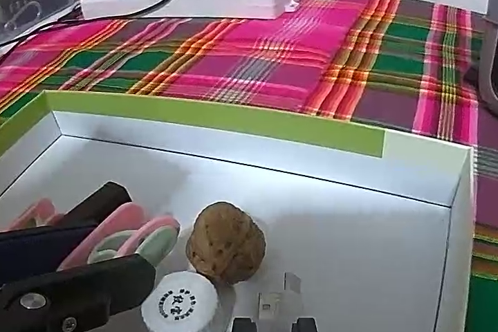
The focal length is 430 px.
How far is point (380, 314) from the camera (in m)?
0.151
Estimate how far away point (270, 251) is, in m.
0.176
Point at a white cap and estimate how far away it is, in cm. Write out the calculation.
Location: (185, 315)
Opposite edges: (149, 331), (218, 300)
Apparent size = √((218 - 149)² + (331 - 300)²) = 76 px
Real size ≈ 2.6 cm
Depth = focal length × real size / apparent size = 430 × 2.6 / 76 = 14.7 cm
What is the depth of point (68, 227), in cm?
14.1
